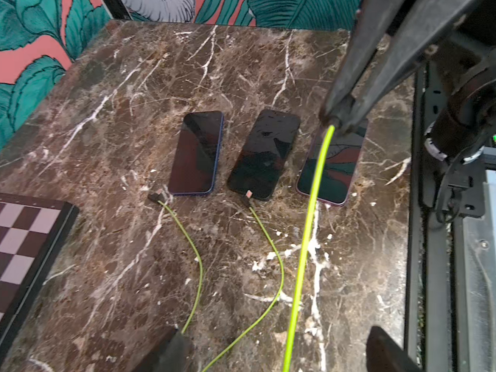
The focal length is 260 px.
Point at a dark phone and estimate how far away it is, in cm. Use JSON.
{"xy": [256, 173], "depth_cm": 37.6}
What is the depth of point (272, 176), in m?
0.369
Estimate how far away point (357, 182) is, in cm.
35.6
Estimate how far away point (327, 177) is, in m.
0.357
